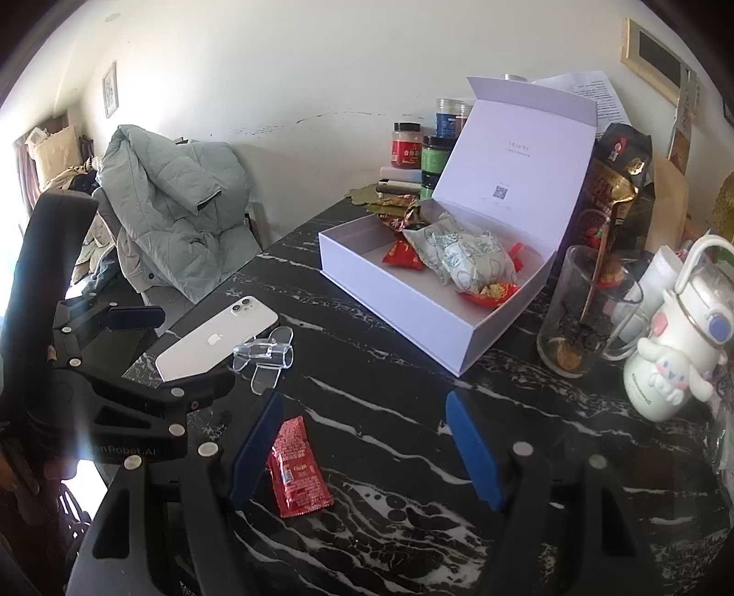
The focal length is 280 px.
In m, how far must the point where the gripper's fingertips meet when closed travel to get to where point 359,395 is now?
0.11

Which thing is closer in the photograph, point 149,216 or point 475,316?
point 475,316

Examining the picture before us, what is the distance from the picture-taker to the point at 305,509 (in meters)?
0.16

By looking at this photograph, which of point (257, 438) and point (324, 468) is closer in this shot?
point (257, 438)

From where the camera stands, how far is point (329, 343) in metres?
0.28

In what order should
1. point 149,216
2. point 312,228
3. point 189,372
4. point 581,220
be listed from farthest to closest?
1. point 149,216
2. point 312,228
3. point 581,220
4. point 189,372

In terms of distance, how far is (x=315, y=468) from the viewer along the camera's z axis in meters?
0.18

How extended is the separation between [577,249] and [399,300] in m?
0.18

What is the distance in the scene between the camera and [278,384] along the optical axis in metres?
0.24

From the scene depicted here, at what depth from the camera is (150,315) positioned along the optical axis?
178 mm

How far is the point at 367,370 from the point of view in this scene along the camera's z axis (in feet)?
0.82

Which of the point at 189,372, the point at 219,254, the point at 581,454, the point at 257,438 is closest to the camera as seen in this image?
the point at 257,438

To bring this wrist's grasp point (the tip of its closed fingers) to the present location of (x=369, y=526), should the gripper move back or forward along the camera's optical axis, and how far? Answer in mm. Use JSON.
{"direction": "forward", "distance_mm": 22}

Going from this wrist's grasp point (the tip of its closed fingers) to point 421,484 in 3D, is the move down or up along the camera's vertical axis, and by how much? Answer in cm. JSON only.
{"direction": "down", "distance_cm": 8.3}

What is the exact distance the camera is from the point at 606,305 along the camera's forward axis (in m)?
0.16

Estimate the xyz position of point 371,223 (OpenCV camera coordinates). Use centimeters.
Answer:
(1.0, -13.0, 37.7)

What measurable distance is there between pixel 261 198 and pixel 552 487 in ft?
3.38

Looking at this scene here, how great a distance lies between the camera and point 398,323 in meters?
0.28

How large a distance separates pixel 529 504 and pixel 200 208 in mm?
883

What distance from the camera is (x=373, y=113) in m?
0.56

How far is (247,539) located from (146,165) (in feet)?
2.95

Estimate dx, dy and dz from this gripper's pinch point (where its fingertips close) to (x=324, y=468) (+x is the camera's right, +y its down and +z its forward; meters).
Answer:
(-0.030, 0.075, 0.055)

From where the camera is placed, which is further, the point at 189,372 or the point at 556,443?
the point at 189,372

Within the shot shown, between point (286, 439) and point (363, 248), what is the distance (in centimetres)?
27.9

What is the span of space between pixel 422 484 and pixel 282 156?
88.2 centimetres

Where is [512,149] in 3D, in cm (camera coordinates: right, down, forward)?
(22.6, -25.8, 33.2)

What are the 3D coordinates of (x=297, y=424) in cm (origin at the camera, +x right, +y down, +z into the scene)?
(-5.3, 8.4, 20.7)
